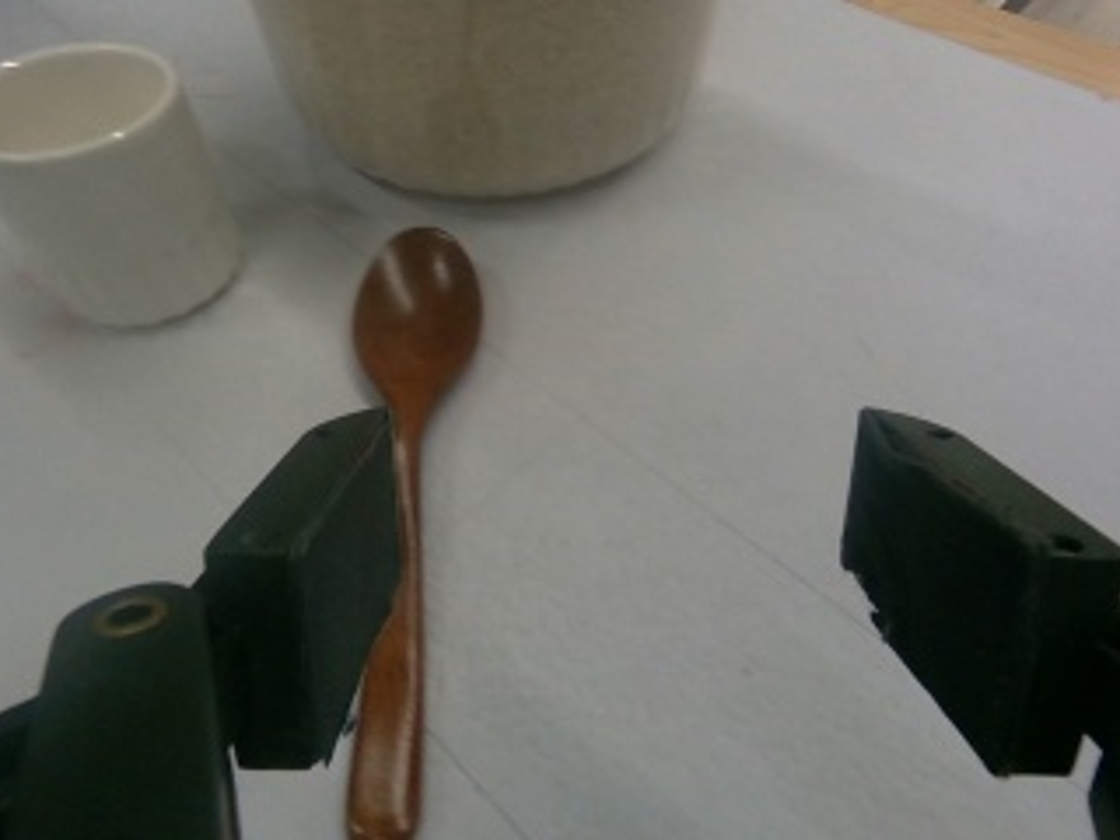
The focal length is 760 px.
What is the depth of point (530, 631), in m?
0.192
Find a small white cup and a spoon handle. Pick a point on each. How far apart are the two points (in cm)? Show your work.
Small white cup: pixel (68, 124), depth ≈ 24.5 cm
Spoon handle: pixel (383, 806), depth ≈ 16.5 cm
Gap in the image plane ≈ 21.7 cm
Depth gap = 24.5 - 16.5 = 8.0 cm
Straight-line distance = sqrt(gap in the image plane^2 + depth gap^2) = sqrt(21.7^2 + 8.0^2) = 23.1 cm
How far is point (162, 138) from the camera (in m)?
0.214
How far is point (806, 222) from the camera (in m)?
0.287
